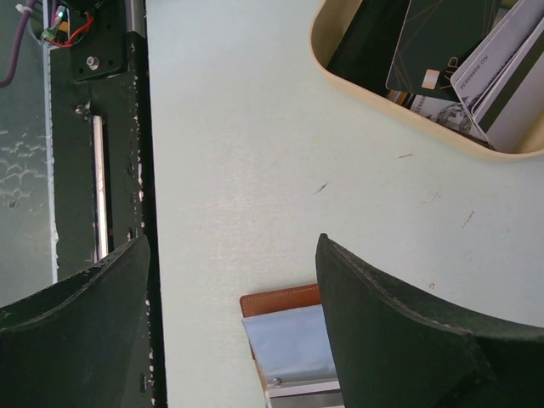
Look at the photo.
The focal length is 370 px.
[request] From the tips of the fingers, how far forward along the approach axis is the dark card seen at 448,25? Report lengths in m.
[reply] 0.179 m
[request] which way to nudge the arm for the dark card seen at 448,25, left or right
[reply] right
